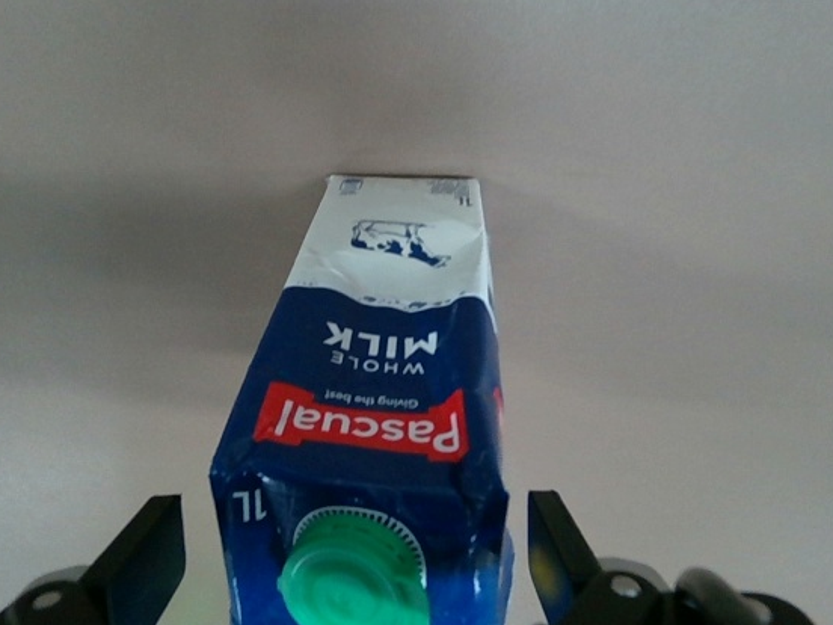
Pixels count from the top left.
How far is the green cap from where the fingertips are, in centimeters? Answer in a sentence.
It's 3.8 cm.

